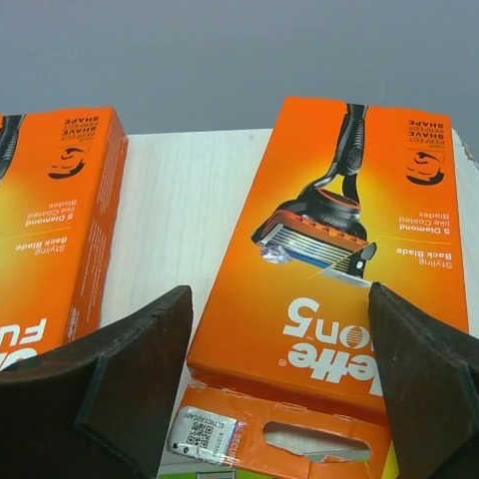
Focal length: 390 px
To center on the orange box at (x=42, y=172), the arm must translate left.
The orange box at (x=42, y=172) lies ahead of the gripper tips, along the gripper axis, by 76 millimeters.
